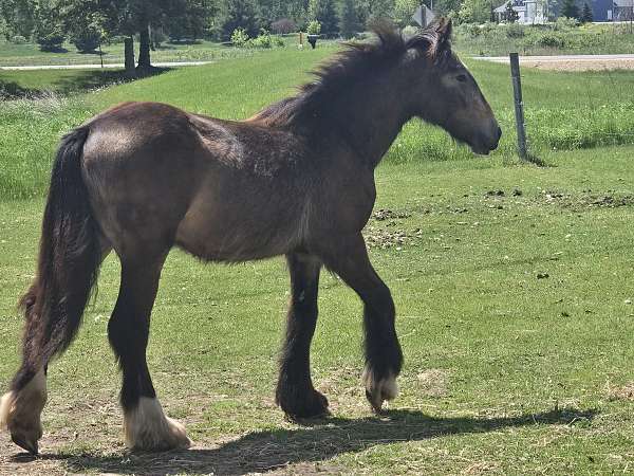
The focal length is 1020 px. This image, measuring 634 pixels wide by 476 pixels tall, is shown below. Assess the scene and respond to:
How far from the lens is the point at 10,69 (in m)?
58.5

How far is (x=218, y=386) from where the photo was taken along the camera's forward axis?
7.34 metres

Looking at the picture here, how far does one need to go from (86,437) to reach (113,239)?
1293mm

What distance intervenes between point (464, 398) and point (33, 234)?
841 centimetres

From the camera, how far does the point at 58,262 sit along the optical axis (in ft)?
19.0

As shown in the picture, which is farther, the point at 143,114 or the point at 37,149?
the point at 37,149

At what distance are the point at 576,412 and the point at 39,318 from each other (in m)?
3.29

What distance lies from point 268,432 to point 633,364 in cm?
283

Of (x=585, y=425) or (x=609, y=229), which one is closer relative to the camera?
(x=585, y=425)

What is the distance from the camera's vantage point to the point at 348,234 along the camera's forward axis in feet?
21.6

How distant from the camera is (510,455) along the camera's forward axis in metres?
5.47

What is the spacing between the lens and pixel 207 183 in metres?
6.02

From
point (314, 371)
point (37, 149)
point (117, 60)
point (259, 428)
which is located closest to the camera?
point (259, 428)

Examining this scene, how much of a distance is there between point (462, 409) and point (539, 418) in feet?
1.90

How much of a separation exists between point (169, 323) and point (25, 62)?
65.5 meters

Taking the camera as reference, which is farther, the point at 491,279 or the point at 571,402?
the point at 491,279

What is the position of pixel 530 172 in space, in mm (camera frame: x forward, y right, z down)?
(17219, 3629, -1102)

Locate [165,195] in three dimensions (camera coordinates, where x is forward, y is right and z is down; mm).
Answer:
(5777, -863, -244)

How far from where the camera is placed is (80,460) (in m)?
5.70

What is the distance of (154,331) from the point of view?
8.94 meters

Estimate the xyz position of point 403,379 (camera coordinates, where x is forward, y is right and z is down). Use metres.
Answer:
(7.45, 0.63, 1.03)

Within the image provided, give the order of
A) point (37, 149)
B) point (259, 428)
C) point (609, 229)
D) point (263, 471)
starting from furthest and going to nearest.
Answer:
point (37, 149), point (609, 229), point (259, 428), point (263, 471)

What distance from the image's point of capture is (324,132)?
22.4 ft
